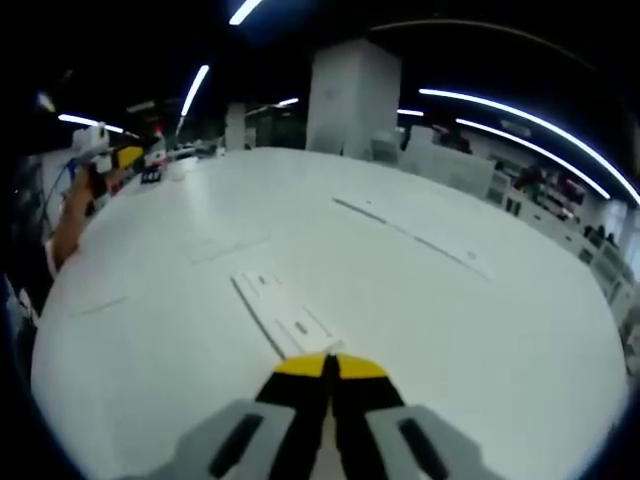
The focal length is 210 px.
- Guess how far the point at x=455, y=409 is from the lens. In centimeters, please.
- About 8.5 cm.
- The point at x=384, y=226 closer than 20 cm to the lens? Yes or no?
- No.
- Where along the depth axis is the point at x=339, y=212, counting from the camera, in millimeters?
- About 318 mm.
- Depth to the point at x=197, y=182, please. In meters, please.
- About 0.481 m.
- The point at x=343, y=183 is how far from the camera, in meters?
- About 0.467 m.
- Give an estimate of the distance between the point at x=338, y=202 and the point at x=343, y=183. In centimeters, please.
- About 13.1 cm.
